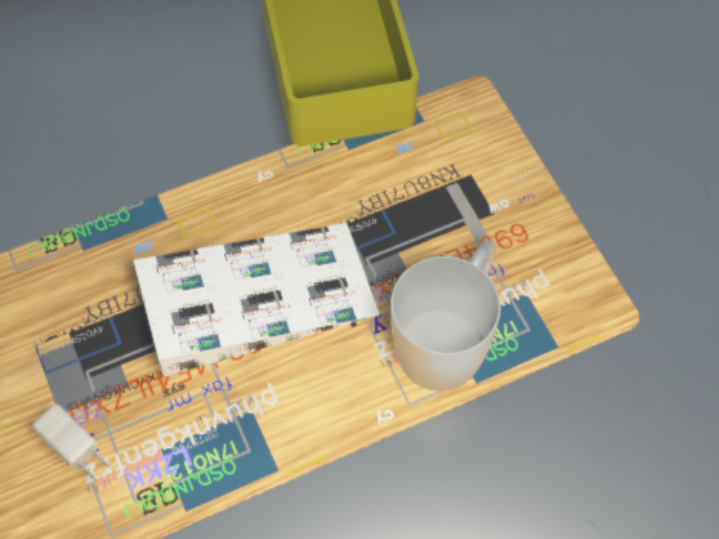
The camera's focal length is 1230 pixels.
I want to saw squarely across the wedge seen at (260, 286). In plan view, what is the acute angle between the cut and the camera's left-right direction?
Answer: 72°
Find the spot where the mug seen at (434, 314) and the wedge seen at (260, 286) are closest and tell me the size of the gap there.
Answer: 2.3 cm
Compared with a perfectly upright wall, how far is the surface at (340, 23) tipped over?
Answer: 90°
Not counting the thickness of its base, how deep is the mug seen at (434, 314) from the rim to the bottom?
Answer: 7.5 cm
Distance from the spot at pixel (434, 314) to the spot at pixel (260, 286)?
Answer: 13.6 cm
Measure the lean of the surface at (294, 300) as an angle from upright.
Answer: 80°
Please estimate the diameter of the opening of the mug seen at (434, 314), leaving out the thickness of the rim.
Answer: 7.5 cm
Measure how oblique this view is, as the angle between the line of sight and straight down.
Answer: 28°
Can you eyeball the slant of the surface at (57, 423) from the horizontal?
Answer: 1°
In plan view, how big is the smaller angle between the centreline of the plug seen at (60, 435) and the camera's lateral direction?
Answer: 42°
